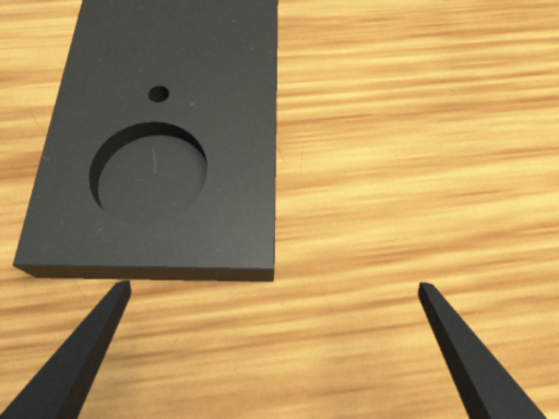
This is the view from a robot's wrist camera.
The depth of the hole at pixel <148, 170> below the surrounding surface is 0.4 inches.
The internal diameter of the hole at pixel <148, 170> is 1.7 inches.
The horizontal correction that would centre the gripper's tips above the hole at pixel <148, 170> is 2.6 inches.
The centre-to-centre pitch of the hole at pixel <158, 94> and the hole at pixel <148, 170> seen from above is 1.3 inches.
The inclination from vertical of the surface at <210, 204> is 90°.
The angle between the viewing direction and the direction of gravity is 23°.
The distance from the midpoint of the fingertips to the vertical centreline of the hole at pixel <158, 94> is 3.7 inches.
